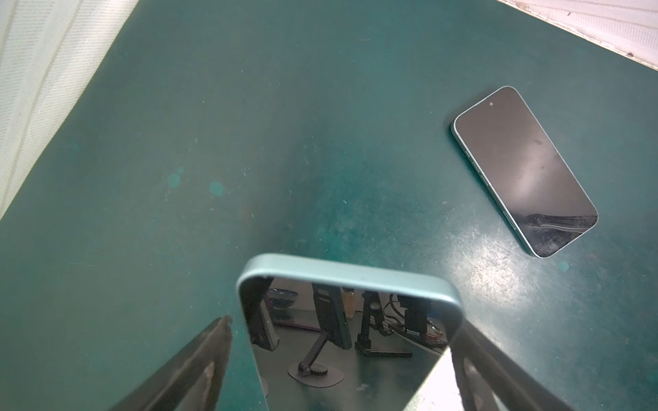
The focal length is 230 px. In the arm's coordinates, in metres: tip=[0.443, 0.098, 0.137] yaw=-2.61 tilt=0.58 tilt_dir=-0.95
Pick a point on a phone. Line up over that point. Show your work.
Phone: pixel (349, 281)
Where the gripper would land: (345, 273)
Gap right in the image: about 0.004 m
Gap up in the image: about 0.025 m (measured in the arm's xy plane; from this camera angle, the point appears below the landing spot)
Image right, in the arm's axes = (cos(yaw), sin(yaw)) = (cos(-2.61), sin(-2.61)) = (-0.862, -0.507)
Image up, in the arm's axes = (-sin(yaw), cos(yaw)) = (0.507, -0.862)
Move = gap right * image right + gap up * image up = 0.004 * (-0.862, -0.507) + 0.025 * (0.507, -0.862) = (0.009, -0.024) m
Goal = tip + move = (0.443, 0.098) + (0.009, -0.024) = (0.452, 0.074) m
Length of the move = sqrt(0.009^2 + (-0.024)^2) = 0.026 m
Lined up to begin with (within 0.02 m)? 0.026 >= 0.02, so no
